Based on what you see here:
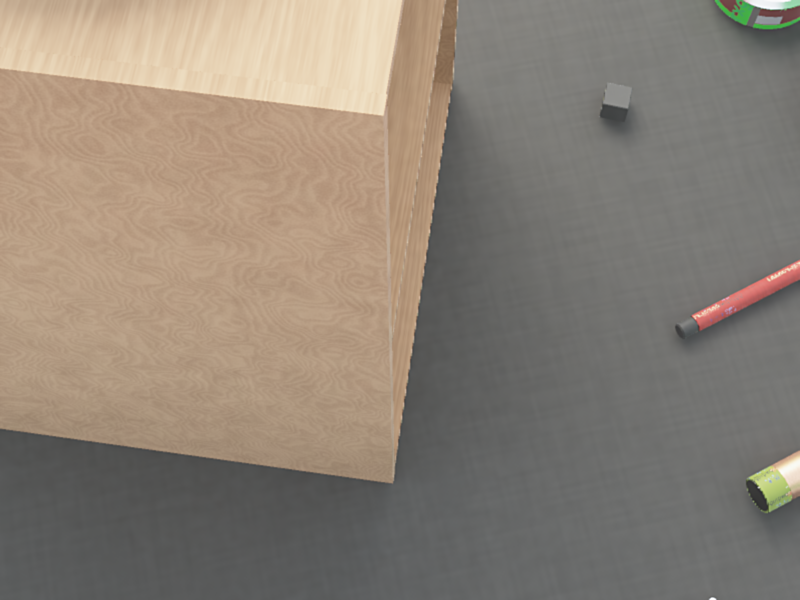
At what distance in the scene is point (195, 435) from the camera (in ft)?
2.79

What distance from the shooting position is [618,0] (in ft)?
3.42

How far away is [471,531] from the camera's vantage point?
2.869ft

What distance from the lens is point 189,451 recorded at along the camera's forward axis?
2.912ft

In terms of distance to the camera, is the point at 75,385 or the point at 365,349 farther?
the point at 75,385

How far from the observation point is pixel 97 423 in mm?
856

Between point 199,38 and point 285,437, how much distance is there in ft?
1.33

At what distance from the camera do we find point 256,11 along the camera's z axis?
464 millimetres

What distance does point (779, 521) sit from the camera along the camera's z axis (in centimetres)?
87.7

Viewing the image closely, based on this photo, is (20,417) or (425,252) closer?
(20,417)

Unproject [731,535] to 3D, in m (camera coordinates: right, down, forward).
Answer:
(0.223, 0.158, 0.873)

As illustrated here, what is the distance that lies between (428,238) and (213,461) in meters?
0.22

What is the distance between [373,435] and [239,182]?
315 millimetres

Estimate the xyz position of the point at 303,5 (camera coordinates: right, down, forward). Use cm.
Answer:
(-3.5, -10.6, 46.5)

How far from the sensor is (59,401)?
822 mm

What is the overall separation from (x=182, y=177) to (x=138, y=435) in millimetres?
393

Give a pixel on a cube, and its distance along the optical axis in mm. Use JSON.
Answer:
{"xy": [616, 102], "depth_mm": 983}

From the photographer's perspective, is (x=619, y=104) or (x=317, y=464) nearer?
(x=317, y=464)
